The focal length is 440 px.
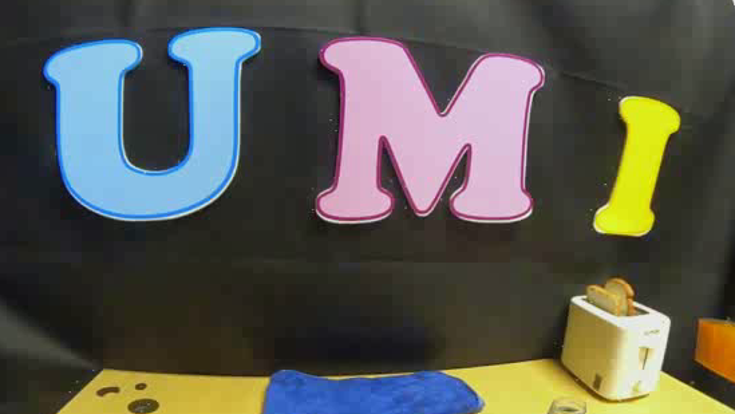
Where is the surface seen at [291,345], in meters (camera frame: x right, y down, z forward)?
(-0.130, 0.265, 0.698)

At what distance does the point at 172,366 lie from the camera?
68.7 centimetres

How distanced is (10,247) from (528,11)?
99.4cm

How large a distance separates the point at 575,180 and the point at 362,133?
1.247 feet

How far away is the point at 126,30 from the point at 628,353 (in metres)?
0.972

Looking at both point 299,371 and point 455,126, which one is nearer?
point 455,126

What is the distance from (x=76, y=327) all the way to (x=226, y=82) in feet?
1.786

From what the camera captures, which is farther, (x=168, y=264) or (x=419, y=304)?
(x=419, y=304)

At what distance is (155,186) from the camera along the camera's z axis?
58.8cm

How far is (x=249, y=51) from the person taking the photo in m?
0.583

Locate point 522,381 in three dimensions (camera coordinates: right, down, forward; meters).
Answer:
(0.294, 0.357, 0.709)

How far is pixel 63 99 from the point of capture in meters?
0.528

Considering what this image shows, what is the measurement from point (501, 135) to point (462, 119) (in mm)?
71

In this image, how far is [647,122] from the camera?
2.244 feet

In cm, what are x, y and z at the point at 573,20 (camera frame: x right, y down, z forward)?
(36.9, -39.4, 65.2)

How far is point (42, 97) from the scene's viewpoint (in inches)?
20.61

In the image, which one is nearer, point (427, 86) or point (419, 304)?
point (427, 86)

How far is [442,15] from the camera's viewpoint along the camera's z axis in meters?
0.625

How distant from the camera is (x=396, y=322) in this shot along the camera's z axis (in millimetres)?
713

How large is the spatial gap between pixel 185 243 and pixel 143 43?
0.362 m

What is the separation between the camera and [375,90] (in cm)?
62.4
